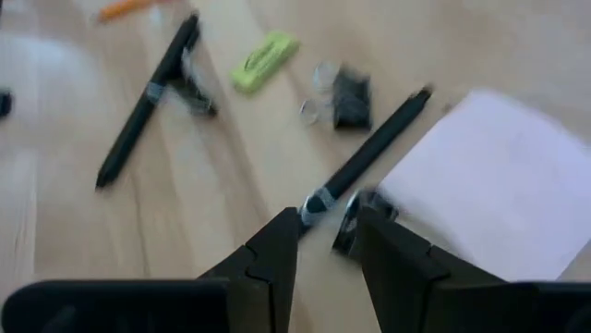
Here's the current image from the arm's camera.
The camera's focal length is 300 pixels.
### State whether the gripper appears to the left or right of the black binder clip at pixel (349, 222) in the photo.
left

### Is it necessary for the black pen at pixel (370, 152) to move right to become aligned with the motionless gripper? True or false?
false

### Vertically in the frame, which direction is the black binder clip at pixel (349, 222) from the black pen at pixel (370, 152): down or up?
down

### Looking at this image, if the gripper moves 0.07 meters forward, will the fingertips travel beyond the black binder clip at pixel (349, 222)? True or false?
true

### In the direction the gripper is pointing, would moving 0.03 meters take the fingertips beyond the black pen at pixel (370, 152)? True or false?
false

